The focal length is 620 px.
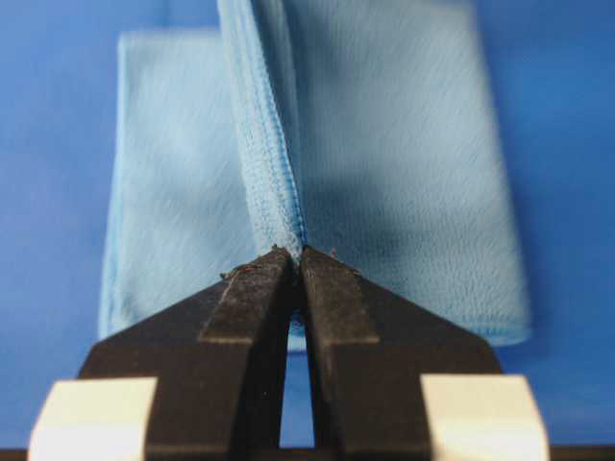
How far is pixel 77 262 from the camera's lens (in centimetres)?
28.2

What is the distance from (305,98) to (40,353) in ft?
0.522

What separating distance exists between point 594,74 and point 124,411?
0.906 ft

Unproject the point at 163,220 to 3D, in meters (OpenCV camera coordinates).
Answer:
(-0.058, -0.008, 0.259)

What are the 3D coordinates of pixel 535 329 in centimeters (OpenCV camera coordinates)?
(9.2, 3.6, 24.8)

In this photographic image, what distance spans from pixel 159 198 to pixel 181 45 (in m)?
0.076

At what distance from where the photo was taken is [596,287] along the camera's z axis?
25.1cm

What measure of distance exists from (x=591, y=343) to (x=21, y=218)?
25.5 cm

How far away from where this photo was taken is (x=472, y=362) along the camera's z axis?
0.081 metres

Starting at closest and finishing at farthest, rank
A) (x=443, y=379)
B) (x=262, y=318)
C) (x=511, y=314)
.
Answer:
1. (x=443, y=379)
2. (x=262, y=318)
3. (x=511, y=314)

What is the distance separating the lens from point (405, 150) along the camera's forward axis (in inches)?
10.42

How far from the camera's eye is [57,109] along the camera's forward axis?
31.3 cm

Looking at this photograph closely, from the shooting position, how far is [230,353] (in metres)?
0.086

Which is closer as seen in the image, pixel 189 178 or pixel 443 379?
pixel 443 379

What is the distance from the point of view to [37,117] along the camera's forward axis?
1.025 feet

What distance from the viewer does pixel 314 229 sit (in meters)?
0.253

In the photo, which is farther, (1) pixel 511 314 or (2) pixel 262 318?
(1) pixel 511 314

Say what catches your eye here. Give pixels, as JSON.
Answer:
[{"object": "hem", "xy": [268, 153]}]
